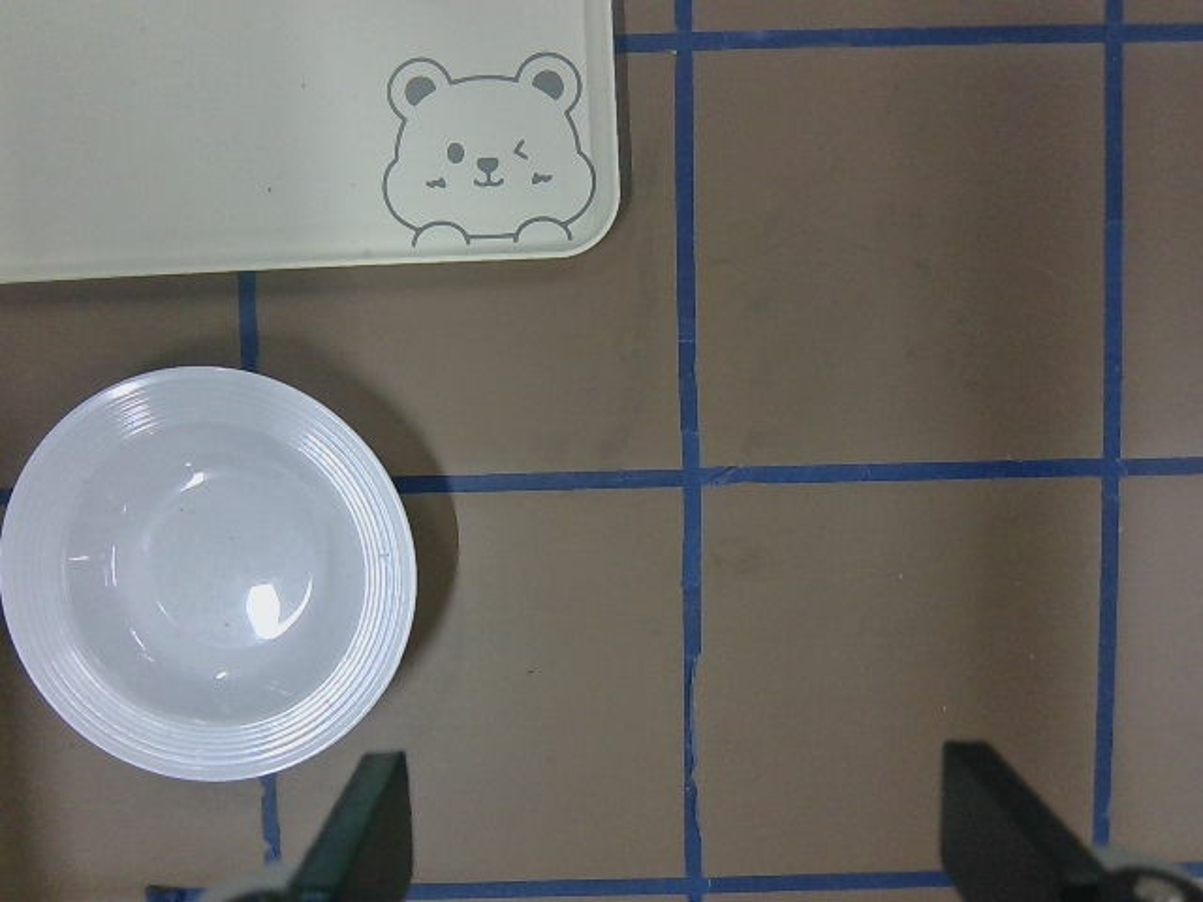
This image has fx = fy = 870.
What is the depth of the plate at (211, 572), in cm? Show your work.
Actual size ≈ 22.4 cm
Edge pixels: (207, 369), (207, 778)
Size in the image = 778 − 369 = 409 px
Distance from the camera = focal length × actual size ÷ size in the image = 870 × 22.4 ÷ 409 = 47.6 cm
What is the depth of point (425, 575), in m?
0.500
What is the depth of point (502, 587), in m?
0.501
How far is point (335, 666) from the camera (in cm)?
48.4
